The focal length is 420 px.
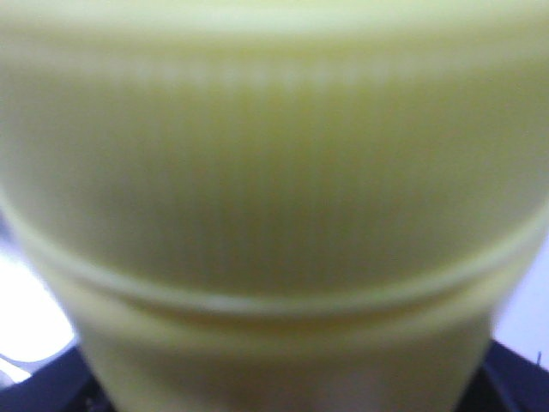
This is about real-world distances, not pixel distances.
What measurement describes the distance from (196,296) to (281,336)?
0.047 feet

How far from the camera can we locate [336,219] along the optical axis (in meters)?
0.063

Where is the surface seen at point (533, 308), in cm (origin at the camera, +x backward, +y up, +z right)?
(-26.8, -7.1, 16.4)

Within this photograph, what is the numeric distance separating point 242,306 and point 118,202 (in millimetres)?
24

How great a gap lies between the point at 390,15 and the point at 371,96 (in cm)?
1.8

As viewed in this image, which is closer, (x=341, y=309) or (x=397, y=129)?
(x=397, y=129)

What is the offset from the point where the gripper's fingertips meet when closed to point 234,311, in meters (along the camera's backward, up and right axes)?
(0.054, 0.015, -0.008)

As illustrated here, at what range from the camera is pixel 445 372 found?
0.067 m

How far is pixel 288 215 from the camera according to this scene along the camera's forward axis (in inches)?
2.38

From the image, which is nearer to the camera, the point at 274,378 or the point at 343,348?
the point at 274,378

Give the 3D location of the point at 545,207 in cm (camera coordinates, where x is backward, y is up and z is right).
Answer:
(-9.7, -0.3, 6.2)

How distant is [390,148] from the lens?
0.210ft

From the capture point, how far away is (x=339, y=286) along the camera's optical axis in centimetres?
6.6

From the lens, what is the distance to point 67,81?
0.217 feet

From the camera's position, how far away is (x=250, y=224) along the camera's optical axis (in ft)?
0.199

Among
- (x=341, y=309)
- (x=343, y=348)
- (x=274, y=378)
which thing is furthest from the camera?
(x=341, y=309)

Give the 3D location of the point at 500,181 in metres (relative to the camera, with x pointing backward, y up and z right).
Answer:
(-0.083, 0.003, 0.044)

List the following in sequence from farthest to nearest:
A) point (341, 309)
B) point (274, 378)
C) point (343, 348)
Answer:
point (341, 309)
point (343, 348)
point (274, 378)

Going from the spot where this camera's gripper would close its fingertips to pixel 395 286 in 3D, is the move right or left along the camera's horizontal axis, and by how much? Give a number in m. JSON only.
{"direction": "right", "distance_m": 0.017}

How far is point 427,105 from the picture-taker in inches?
2.62

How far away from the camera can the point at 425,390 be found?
0.207ft

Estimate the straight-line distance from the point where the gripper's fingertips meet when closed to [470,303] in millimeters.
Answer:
52

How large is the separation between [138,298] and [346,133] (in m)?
0.039
